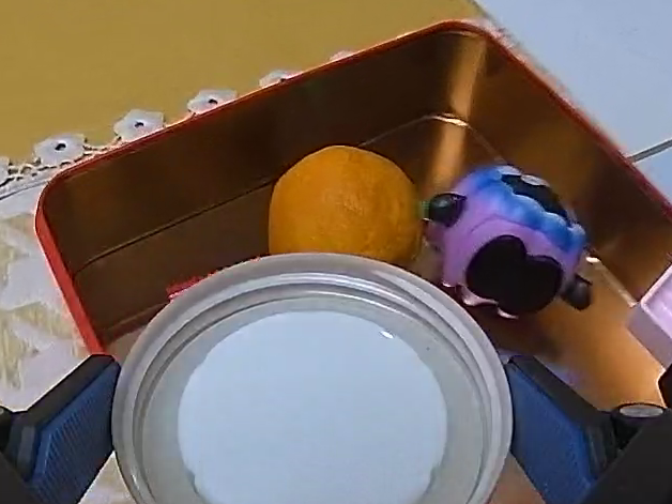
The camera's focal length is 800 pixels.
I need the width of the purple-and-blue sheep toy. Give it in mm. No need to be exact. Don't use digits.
fifty millimetres
